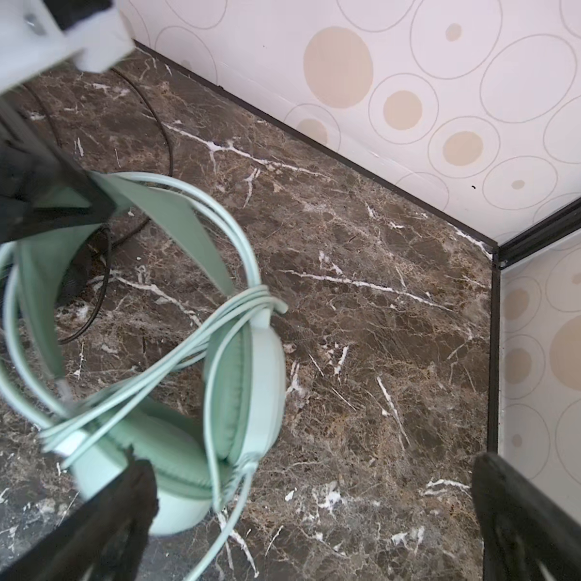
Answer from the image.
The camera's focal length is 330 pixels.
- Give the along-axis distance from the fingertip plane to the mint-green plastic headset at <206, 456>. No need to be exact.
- 7 centimeters
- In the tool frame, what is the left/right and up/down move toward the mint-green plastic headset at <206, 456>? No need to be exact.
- Left by 6 centimeters, down by 9 centimeters
